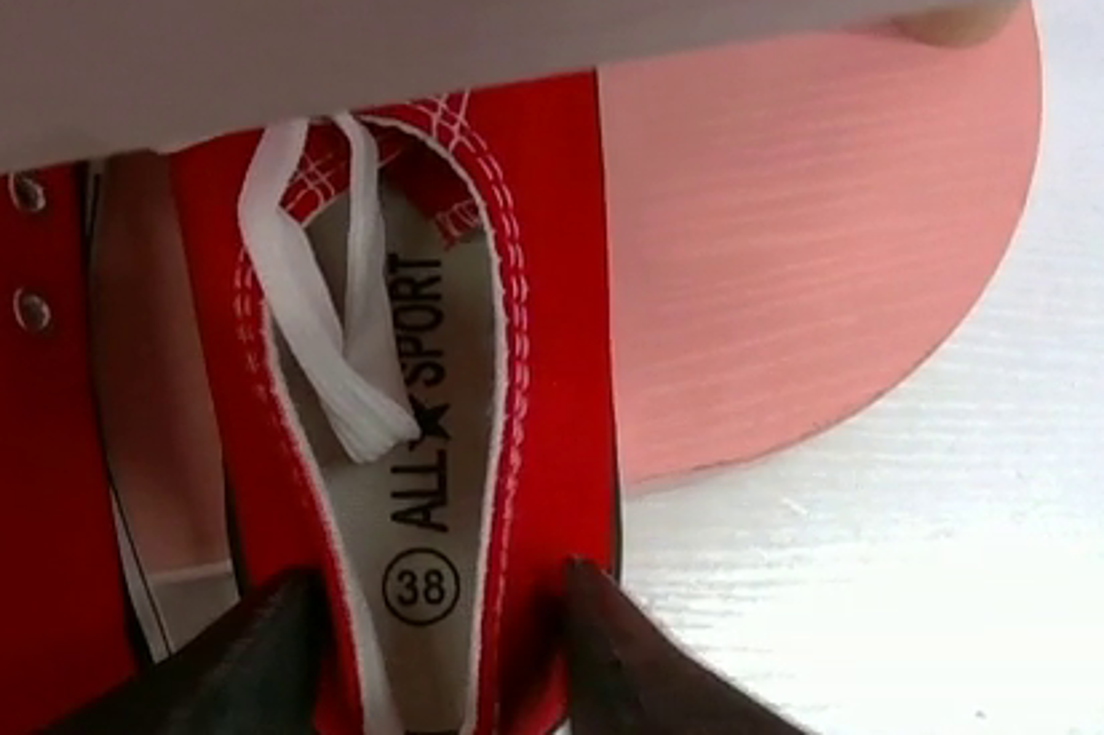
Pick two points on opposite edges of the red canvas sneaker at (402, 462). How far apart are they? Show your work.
Physical size ≈ 5.4 cm
Opposite edges: (230, 493), (609, 427)
Size in the image = √((609 - 230)² + (493 - 427)²) = 385 px
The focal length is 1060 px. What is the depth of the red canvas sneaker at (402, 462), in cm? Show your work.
Depth = focal length × physical size / size in the image = 1060 × 5.4 / 385 = 14.9 cm
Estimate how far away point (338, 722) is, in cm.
14.1
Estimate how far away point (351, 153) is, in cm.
13.6
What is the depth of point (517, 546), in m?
0.136
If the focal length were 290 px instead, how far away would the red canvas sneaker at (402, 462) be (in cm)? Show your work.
Depth = focal length × physical size / size in the image = 290 × 5.4 / 385 = 4.1 cm
